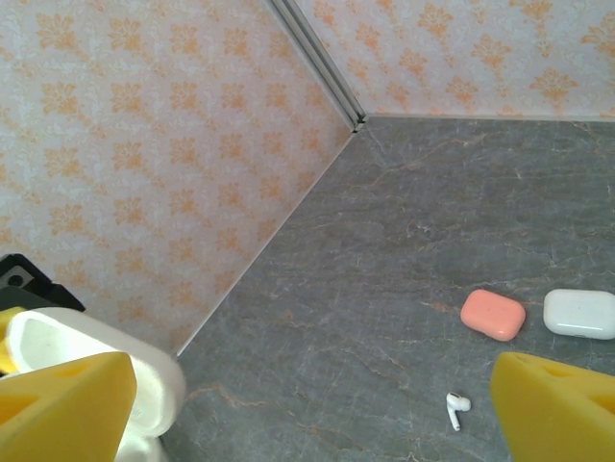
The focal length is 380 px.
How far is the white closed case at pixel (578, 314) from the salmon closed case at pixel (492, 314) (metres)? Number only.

0.074

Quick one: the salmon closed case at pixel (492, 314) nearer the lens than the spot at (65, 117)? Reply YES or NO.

YES

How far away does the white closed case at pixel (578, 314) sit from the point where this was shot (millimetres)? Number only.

340

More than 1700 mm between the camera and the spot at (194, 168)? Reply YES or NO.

NO

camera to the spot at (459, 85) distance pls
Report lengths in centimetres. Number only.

61.1

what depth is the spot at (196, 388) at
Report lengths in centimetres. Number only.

61.2

